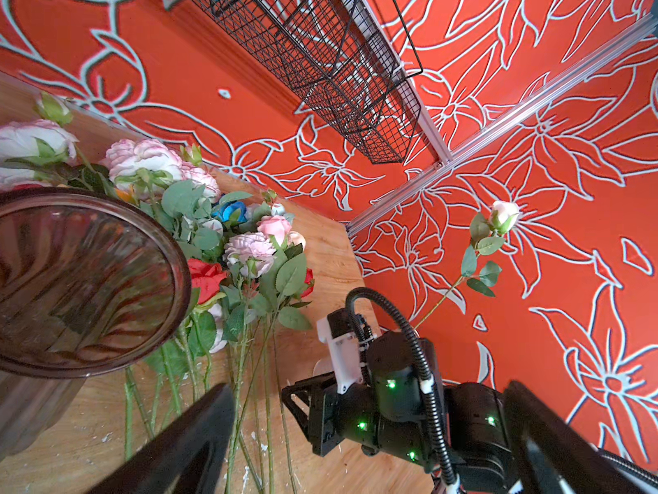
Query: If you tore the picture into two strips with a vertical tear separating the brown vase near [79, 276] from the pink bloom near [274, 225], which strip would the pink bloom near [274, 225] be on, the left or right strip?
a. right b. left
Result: a
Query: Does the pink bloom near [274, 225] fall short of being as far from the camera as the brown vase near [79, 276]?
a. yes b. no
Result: b
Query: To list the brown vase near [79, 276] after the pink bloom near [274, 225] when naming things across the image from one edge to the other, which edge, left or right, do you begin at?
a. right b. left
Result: a
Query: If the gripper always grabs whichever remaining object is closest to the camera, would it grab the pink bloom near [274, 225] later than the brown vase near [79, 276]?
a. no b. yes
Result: b
